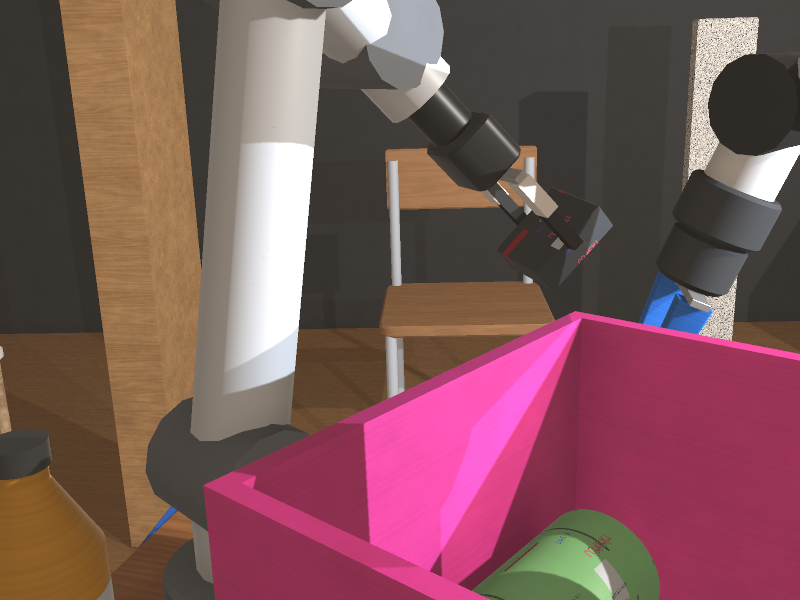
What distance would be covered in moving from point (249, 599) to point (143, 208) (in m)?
1.526

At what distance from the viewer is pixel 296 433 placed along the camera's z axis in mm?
569

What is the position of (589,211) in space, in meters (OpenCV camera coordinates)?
(0.175, -0.082, 0.782)

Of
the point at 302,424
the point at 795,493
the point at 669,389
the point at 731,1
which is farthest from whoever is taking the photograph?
the point at 731,1

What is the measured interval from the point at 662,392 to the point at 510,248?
324 millimetres

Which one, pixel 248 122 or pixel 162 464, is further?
pixel 162 464

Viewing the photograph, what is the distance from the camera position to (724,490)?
20.04 inches

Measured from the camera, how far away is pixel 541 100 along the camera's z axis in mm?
3292

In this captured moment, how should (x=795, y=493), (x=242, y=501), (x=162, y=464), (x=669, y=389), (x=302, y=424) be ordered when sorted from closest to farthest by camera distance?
(x=242, y=501) < (x=795, y=493) < (x=669, y=389) < (x=162, y=464) < (x=302, y=424)

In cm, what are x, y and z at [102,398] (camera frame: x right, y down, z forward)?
(-102.1, 33.8, 290.8)

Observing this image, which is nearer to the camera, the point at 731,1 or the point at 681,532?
the point at 681,532

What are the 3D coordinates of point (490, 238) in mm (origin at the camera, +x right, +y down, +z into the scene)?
(369, -251, 3451)

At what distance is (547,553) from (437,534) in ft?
0.212

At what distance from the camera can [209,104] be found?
3.343m

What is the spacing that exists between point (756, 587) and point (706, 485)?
0.066 meters

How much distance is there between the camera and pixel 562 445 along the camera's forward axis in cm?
55.6

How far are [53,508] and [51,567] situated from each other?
0.092 ft

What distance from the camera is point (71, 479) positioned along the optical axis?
2.345 meters

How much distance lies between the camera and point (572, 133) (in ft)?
10.900

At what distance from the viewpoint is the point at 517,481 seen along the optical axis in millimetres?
518

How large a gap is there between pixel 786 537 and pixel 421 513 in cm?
21.8

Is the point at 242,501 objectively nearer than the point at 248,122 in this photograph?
Yes

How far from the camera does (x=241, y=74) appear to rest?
1.732 feet
